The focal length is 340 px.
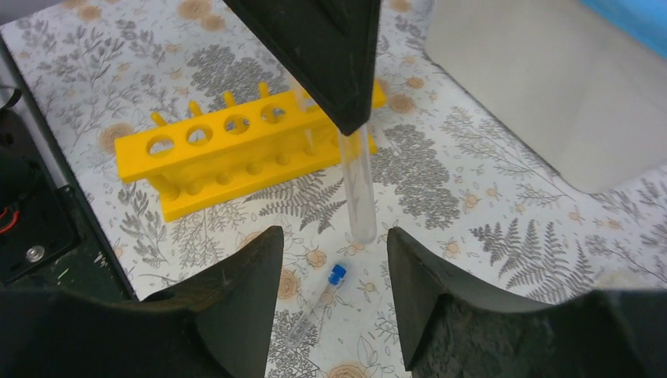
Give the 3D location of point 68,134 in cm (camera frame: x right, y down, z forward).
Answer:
(-30.5, -6.7, 38.3)

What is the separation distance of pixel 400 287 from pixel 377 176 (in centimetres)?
25.8

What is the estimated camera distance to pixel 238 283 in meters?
0.09

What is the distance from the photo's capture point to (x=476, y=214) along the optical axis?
0.36 m

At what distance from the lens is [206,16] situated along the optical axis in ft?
1.53

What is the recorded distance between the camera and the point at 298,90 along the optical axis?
0.969 ft

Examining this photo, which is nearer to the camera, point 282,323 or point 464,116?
point 282,323

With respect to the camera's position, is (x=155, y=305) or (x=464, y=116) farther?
(x=464, y=116)

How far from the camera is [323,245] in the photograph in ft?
1.11

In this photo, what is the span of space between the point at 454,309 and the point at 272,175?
30.2 centimetres

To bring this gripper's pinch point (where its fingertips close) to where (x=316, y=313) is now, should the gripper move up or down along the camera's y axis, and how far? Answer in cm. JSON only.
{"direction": "down", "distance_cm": 9.2}

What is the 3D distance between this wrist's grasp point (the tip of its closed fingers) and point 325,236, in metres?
0.20

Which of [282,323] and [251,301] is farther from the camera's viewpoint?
[282,323]

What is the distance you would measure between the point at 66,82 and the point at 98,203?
7.13 inches

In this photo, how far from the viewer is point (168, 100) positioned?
40.6 centimetres

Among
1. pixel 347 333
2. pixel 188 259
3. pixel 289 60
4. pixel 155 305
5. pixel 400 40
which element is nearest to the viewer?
pixel 155 305

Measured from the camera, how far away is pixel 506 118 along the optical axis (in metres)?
0.39

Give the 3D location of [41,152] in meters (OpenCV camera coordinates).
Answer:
(-0.327, -0.045, 0.373)

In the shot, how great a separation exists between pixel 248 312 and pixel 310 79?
0.08m

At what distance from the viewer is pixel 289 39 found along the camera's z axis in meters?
0.11

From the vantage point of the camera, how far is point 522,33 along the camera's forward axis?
308mm

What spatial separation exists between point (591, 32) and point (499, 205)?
6.76 inches

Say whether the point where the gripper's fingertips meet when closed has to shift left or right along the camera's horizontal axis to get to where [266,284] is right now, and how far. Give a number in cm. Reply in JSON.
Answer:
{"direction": "left", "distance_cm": 2.3}

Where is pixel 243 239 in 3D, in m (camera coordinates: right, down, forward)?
(-0.093, 0.047, 0.339)

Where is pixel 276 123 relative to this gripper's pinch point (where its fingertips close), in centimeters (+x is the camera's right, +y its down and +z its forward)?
(-5.1, -7.8, 14.3)

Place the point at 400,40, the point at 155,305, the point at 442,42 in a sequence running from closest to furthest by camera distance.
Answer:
the point at 155,305
the point at 442,42
the point at 400,40

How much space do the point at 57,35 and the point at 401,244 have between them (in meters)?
0.56
